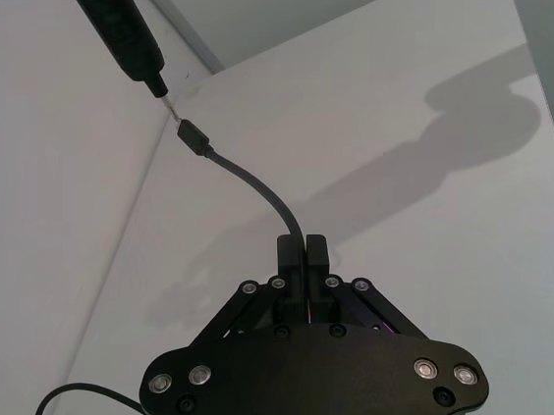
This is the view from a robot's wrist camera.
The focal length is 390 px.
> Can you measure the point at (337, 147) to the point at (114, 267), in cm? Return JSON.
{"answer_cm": 35.4}
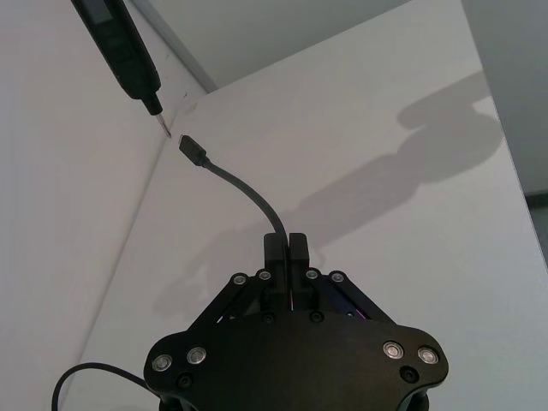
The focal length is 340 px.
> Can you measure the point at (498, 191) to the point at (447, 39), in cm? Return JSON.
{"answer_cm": 24.4}
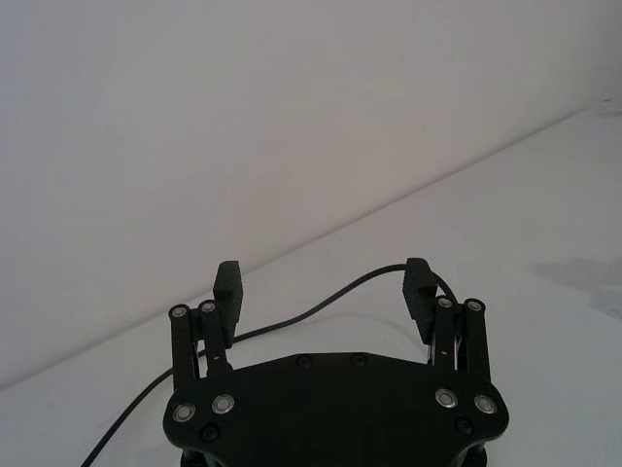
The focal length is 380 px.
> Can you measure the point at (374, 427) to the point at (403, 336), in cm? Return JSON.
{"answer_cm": 23.2}
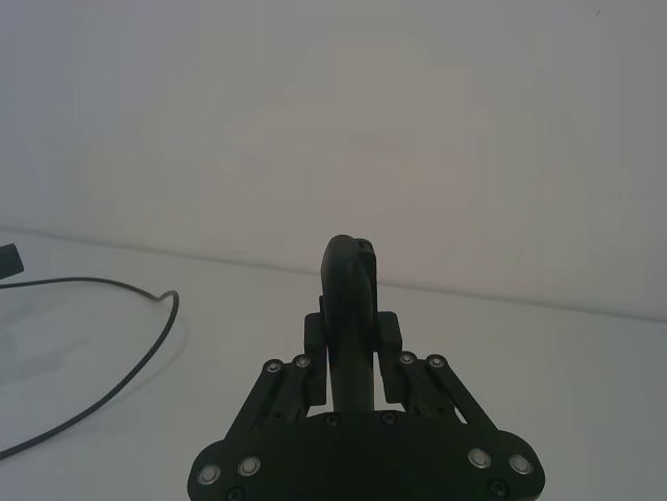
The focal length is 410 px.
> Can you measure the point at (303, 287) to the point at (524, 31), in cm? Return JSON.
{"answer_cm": 34.3}
